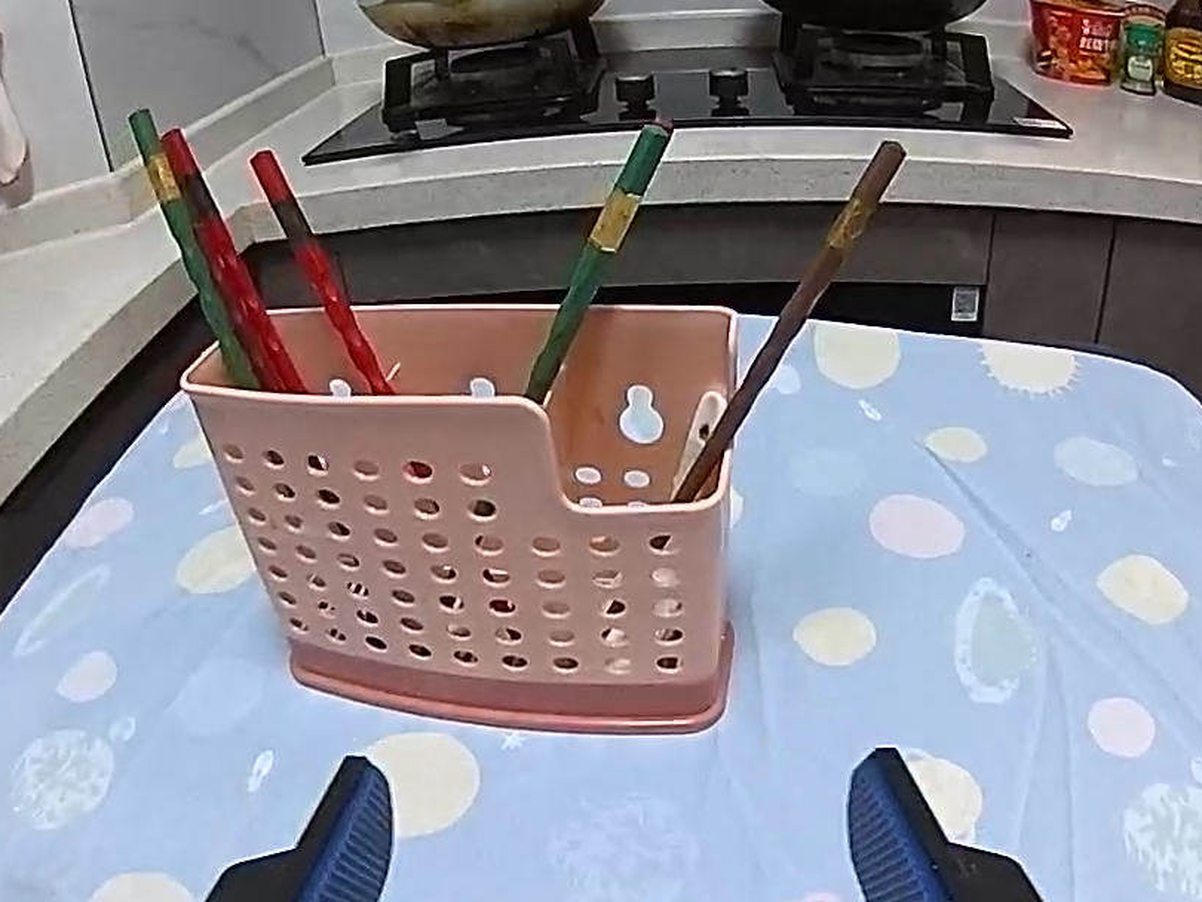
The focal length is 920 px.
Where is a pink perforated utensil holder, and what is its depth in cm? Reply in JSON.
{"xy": [462, 549], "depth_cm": 29.7}
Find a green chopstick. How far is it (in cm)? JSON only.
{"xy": [652, 141], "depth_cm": 24.9}
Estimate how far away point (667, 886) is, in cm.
29.0
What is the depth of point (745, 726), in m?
0.34
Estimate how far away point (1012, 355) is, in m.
0.51
